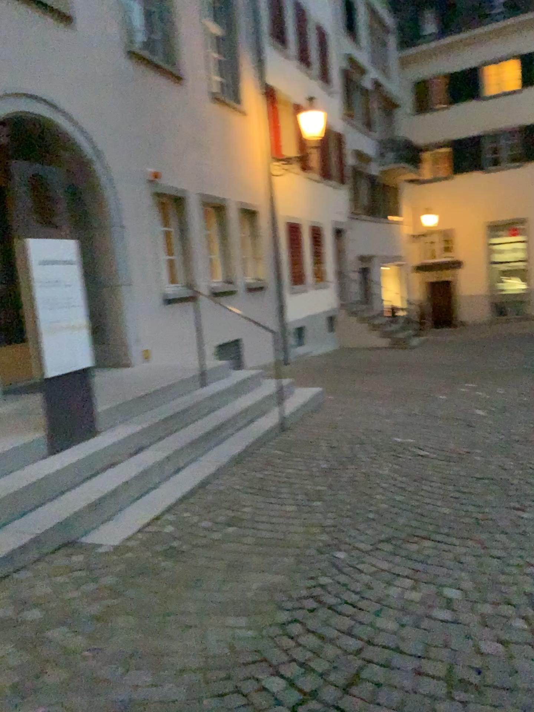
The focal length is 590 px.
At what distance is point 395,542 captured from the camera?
332 cm

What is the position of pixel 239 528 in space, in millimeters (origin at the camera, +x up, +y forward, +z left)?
(-1088, 3574, 160)

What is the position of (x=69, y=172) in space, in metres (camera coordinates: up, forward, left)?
(1.32, 4.46, 1.48)

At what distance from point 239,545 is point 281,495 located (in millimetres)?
839

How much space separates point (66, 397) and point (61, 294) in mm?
736

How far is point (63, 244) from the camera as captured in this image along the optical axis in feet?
14.1

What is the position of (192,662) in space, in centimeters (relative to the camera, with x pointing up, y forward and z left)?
(-120, 228, 28)

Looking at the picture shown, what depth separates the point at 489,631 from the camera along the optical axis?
2438mm

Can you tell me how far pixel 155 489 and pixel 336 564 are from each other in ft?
5.17

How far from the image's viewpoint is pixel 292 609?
264 cm

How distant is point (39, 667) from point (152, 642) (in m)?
0.43

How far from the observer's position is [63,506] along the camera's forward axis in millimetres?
3574

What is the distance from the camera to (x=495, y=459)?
4.73 m

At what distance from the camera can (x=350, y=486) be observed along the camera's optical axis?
14.0 feet

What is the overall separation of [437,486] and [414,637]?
6.22 feet

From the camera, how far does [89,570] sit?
306 cm

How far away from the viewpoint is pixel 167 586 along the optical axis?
287 centimetres

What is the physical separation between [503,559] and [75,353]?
3.04m
